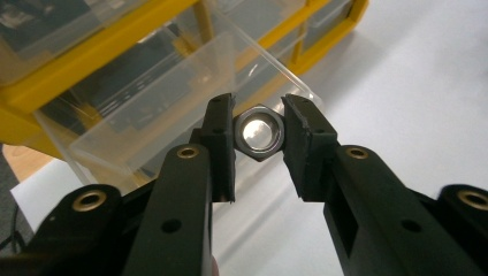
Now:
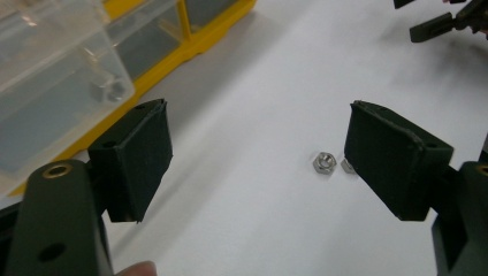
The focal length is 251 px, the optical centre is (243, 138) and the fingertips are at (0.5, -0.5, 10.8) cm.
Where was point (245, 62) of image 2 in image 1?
[343, 87]
